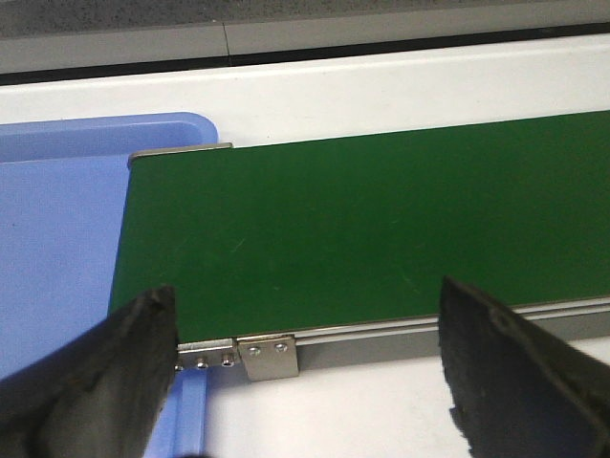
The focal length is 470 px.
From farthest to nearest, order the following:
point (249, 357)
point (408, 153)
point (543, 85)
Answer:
point (543, 85) > point (408, 153) > point (249, 357)

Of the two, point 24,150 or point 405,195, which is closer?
point 405,195

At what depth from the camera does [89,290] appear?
0.36m

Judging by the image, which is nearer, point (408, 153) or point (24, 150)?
point (408, 153)

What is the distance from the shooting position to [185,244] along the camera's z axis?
0.31m

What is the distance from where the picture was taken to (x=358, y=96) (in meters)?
0.47

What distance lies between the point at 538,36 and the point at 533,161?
269 millimetres

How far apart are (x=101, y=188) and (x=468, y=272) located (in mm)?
310

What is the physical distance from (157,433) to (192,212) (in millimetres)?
140

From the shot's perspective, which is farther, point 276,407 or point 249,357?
point 276,407

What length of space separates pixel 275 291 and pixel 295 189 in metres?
0.08

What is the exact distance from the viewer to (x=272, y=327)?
274mm

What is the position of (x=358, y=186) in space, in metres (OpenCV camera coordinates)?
(0.038, -0.030, 0.330)

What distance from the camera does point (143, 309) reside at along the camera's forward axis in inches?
3.81

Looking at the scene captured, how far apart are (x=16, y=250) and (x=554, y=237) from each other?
1.308ft

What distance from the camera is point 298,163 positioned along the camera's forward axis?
0.34m

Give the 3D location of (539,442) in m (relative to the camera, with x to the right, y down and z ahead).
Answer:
(0.037, 0.033, 0.076)

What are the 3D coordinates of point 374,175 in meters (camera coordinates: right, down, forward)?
(0.050, -0.039, 0.335)

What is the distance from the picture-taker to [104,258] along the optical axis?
1.227ft

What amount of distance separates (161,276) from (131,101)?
0.26 m

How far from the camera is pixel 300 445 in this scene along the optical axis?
0.30 meters

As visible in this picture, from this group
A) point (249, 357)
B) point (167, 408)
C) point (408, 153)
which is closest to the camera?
point (249, 357)

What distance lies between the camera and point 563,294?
0.28 m
